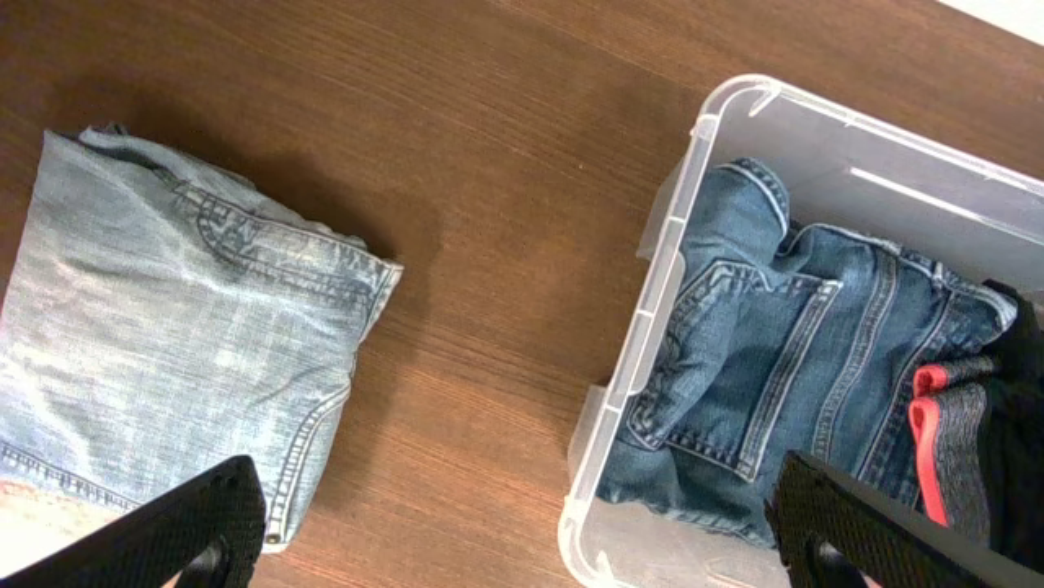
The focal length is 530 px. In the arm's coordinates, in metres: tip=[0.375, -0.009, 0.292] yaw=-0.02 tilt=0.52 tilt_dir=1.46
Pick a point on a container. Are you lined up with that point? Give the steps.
Container: pixel (875, 180)
Going straight down, the gripper lands at: (501, 365)
Offset right in the image ≈ 0.226 m
Offset up in the image ≈ 0.119 m
Image right, in the arm's axes = (cos(yaw), sin(yaw)) = (cos(-0.02), sin(-0.02)) = (1.000, -0.020)
Image up, in the arm's axes = (-sin(yaw), cos(yaw)) = (0.020, 1.000)
Move = offset right × image right + offset up × image up = 0.226 × (1.000, -0.020) + 0.119 × (0.020, 1.000) = (0.228, 0.114) m
New position = tip + move = (0.375, -0.009) + (0.228, 0.114) = (0.603, 0.105) m
Distance to move = √(0.228² + 0.114²) = 0.255 m
Lined up (within 0.02 m)? 0.255 ≥ 0.02, so no
